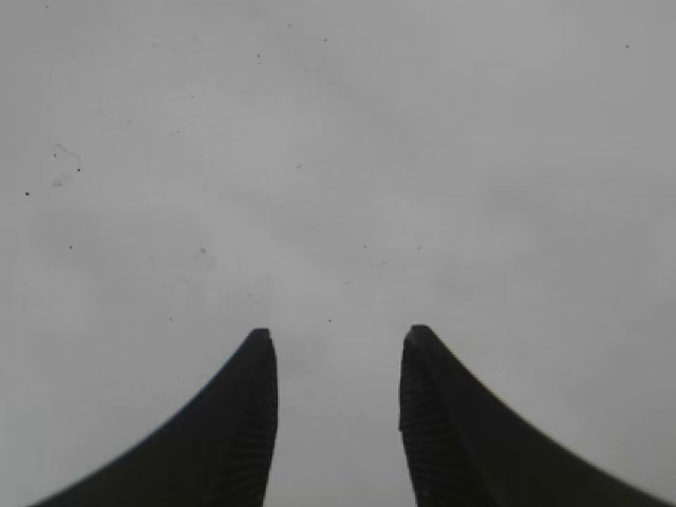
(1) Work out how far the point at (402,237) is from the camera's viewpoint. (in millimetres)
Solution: Looks like 283 mm.
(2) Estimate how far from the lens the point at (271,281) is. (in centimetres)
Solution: Estimated at 28.9 cm.
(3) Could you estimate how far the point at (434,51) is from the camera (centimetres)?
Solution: Somewhere near 26.0 cm.
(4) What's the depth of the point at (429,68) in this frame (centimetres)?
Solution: Maybe 26.2 cm.
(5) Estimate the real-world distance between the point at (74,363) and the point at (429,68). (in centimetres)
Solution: Roughly 25.7 cm in a straight line.
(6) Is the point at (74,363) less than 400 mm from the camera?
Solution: yes
